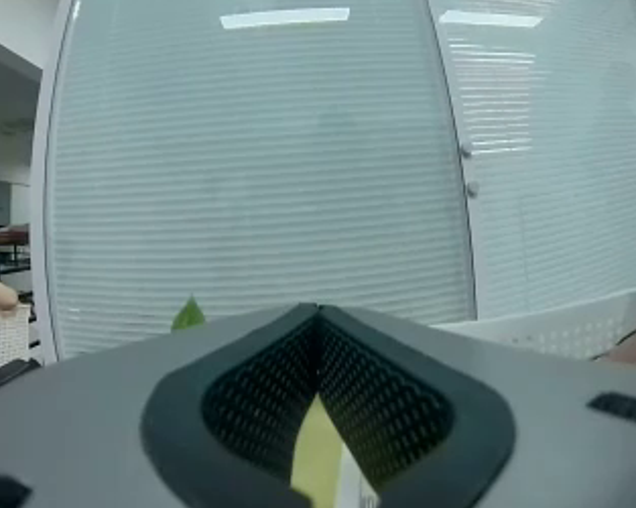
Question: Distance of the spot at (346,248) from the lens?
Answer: 70.5 cm

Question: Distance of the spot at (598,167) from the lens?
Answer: 70.9 cm

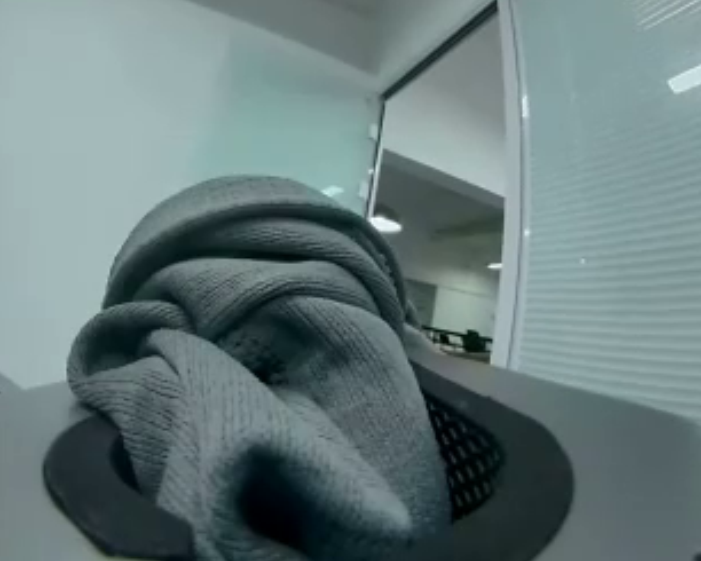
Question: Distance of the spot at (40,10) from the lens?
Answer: 94.5 cm

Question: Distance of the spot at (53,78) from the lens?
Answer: 105.5 cm

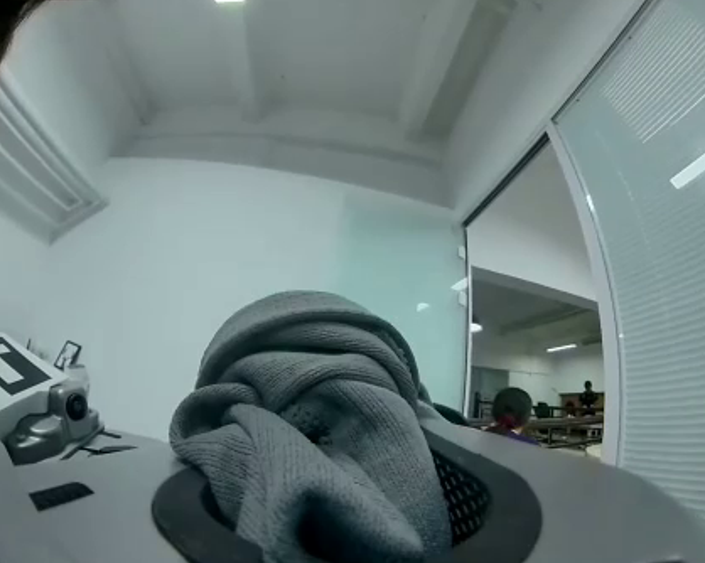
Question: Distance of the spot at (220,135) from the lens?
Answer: 200.0 cm

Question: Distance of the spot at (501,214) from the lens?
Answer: 215.5 cm

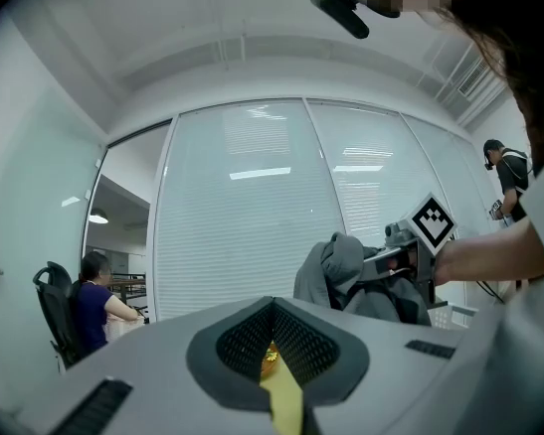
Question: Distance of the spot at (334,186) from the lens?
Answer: 83.7 cm

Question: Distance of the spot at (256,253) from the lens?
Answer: 72.7 cm

